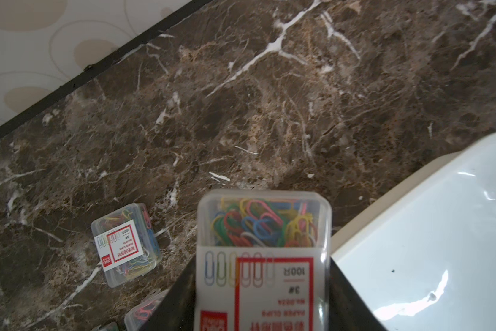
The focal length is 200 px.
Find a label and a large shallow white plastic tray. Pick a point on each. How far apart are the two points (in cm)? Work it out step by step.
Label: pixel (118, 244), depth ≈ 20.7 cm
Large shallow white plastic tray: pixel (441, 254), depth ≈ 19.7 cm
Offset across the image ≈ 32.5 cm
Depth offset = 20.7 − 19.7 = 1.0 cm
Straight-line distance = √(offset across the image² + depth offset²) = √(32.5² + 1.0²) = 32.5 cm
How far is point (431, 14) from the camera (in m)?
0.227
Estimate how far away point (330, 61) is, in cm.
23.2
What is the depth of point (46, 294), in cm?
23.5
